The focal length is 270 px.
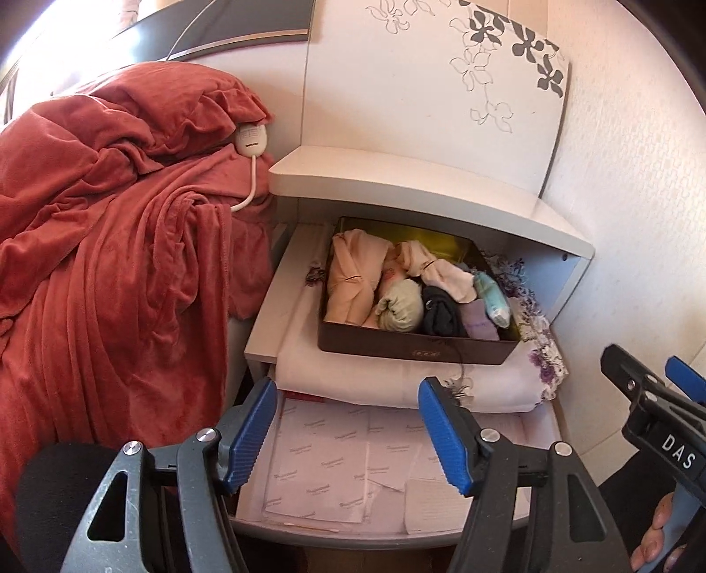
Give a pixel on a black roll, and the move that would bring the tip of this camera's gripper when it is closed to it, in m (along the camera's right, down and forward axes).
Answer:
[441,315], offset (0.107, -0.021, 0.176)

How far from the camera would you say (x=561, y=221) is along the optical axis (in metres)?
0.370

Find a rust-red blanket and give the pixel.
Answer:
(110, 247)

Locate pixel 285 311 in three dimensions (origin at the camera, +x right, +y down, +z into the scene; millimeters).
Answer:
(-92, 10, 372)

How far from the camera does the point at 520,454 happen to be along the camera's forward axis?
0.208ft

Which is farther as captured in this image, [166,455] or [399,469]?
[399,469]

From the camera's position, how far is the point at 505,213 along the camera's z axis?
0.311m

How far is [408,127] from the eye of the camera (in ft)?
1.423

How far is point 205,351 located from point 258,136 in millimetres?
348

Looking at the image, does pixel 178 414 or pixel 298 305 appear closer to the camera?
pixel 178 414

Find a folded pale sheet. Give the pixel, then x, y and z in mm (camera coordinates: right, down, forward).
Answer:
[353, 370], at (3, 80, 322)

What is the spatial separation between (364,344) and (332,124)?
0.412 meters

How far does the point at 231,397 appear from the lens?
0.377m

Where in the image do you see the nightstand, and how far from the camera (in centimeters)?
(397, 185), 30.1 centimeters

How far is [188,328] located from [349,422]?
25.9 centimetres

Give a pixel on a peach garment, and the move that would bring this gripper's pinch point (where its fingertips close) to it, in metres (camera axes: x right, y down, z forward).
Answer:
[353,278], offset (0.003, -0.067, 0.203)

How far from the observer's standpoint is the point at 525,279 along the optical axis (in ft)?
1.642

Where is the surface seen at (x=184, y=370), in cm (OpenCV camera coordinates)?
(-18.5, 7.3, 25.5)

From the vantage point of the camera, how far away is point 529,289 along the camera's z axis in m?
0.479

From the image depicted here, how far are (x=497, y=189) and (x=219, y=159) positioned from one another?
1.490 ft

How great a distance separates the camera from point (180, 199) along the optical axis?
0.213 m

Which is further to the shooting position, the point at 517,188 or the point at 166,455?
the point at 517,188

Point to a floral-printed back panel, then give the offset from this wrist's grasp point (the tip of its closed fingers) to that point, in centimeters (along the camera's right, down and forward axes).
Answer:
[441, 79], offset (17.3, -46.2, 23.2)
